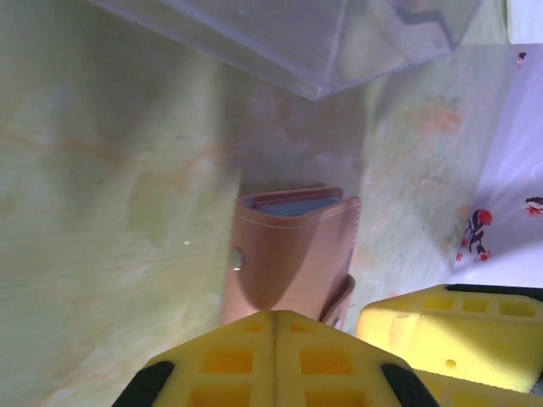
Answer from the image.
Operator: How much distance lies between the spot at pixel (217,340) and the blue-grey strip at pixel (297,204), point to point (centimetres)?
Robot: 6.3 centimetres
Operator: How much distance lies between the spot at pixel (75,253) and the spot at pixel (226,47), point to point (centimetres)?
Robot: 6.4 centimetres
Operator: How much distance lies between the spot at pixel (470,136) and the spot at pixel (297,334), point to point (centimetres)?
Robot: 42.5 centimetres
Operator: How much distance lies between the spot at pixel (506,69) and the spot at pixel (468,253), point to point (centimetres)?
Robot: 34.5 centimetres
